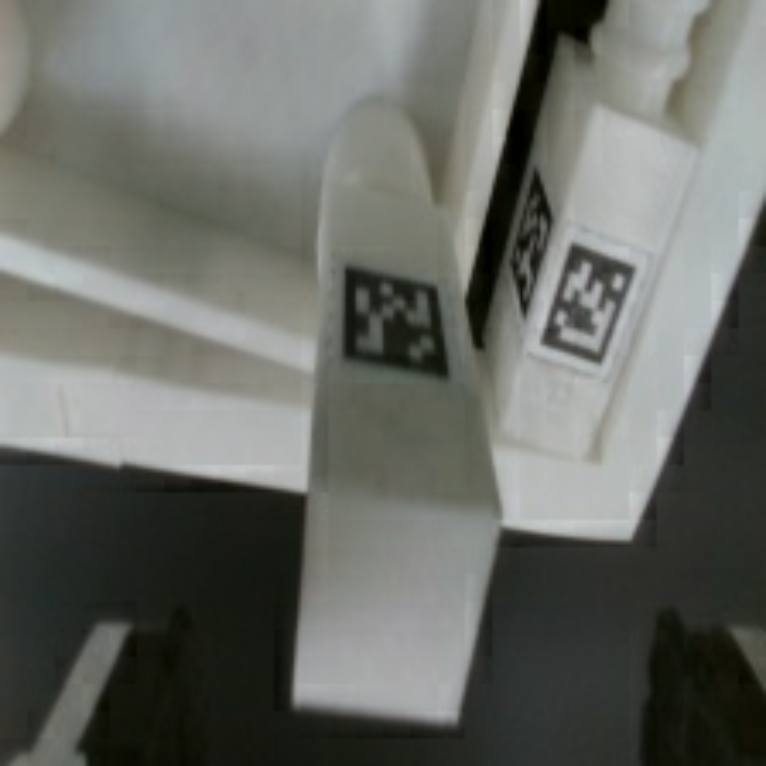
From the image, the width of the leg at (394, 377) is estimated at 3.1 centimeters.
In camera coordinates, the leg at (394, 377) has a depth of 9.8 centimeters.
